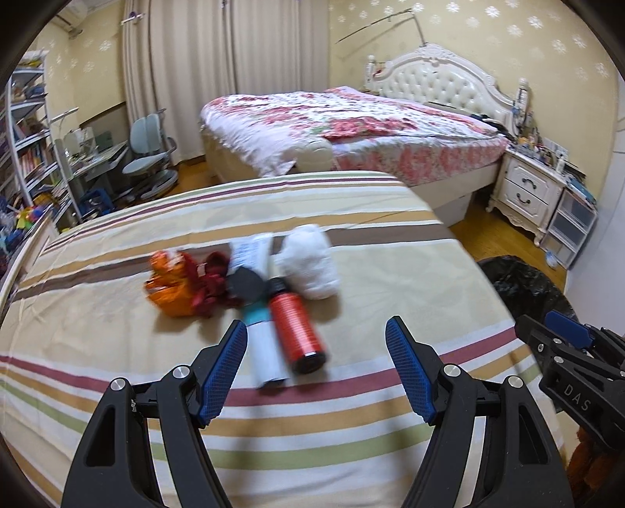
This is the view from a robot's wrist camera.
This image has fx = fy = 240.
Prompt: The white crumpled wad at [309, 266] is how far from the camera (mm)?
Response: It's roughly 164 mm from the lens.

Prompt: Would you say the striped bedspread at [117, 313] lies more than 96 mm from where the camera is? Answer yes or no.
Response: yes

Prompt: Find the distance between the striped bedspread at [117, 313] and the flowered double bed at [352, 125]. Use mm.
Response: Roughly 730 mm.

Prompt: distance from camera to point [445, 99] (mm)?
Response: Roughly 1600 mm.

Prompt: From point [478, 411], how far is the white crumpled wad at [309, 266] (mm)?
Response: It comes to 133 mm.

